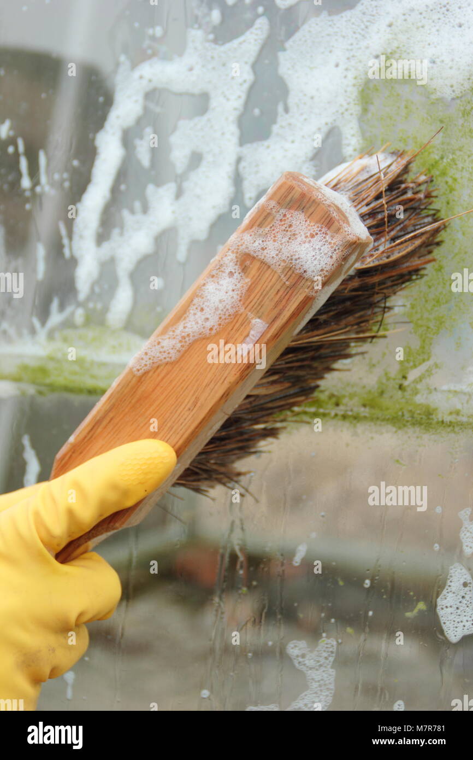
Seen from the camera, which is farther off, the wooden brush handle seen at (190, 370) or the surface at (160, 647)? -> the surface at (160, 647)
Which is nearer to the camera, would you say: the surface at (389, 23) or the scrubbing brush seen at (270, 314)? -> the scrubbing brush seen at (270, 314)
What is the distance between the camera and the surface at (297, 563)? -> 35.6 cm
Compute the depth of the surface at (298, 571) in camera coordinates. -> 35.6 cm
